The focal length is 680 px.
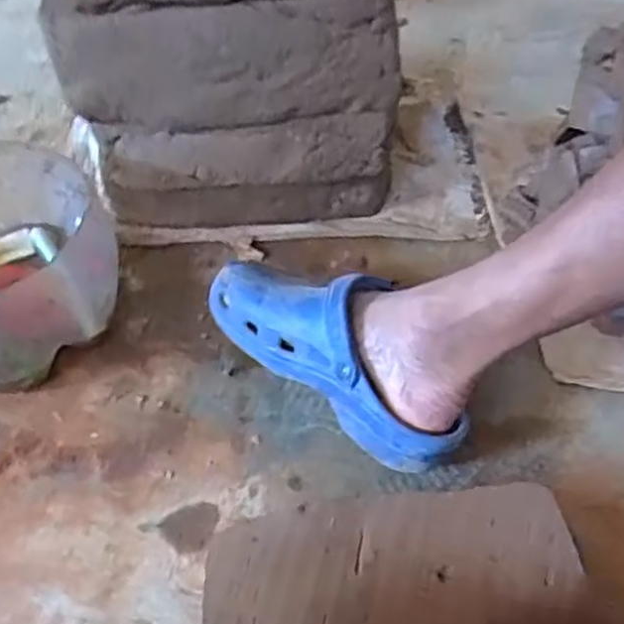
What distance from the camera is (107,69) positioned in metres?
0.628

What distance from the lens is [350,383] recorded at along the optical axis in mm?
534

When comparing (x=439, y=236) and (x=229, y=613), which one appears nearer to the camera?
(x=229, y=613)

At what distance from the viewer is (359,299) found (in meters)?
0.550

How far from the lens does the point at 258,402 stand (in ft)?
2.012

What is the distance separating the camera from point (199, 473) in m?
0.563

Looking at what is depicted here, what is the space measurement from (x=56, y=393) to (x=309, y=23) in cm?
39.0

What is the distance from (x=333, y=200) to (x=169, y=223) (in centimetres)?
18.1

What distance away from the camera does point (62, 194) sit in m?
0.726

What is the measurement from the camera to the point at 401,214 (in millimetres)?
781

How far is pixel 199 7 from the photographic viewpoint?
1.932ft

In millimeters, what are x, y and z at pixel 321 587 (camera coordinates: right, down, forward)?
(6, 180, 423)

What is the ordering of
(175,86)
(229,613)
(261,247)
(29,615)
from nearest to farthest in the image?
(229,613)
(29,615)
(175,86)
(261,247)

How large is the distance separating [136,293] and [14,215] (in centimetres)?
16.2

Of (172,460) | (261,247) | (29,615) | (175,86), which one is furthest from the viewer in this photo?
(261,247)

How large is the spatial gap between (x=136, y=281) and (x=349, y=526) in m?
0.401

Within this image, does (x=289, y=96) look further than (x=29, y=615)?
Yes

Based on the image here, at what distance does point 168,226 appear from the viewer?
0.775m

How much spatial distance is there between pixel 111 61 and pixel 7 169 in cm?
18.6

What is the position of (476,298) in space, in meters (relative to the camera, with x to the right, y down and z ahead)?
(0.119, -0.008, 0.494)

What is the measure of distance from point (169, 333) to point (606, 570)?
1.456 feet

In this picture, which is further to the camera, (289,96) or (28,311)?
(289,96)

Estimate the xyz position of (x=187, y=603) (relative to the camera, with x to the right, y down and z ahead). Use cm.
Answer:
(-9.2, 21.6, 48.1)
